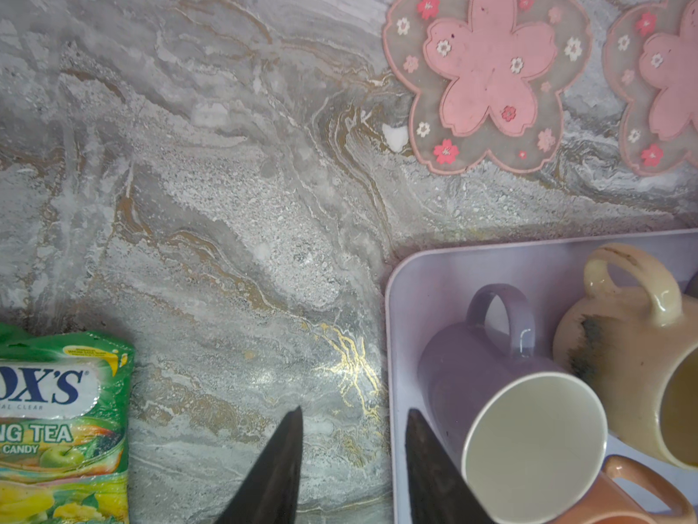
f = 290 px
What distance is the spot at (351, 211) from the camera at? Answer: 8.6 inches
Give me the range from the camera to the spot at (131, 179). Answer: 8.0 inches
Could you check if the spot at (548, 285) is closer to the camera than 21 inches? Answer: Yes
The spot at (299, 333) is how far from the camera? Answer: 9.1 inches
